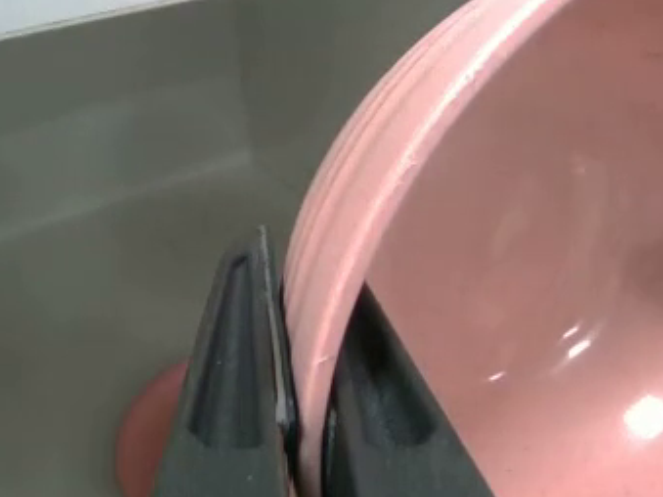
The camera is separated from the spot at column 458, row 200 by 0.144 meters.
The camera is separated from the spot at column 513, row 437 by 0.157 meters.
The camera is separated from the spot at column 233, row 169 by 0.710 meters.
The camera is separated from the spot at column 182, row 132 by 0.662 meters.
The camera is separated from the spot at column 615, row 110 by 0.148 meters.
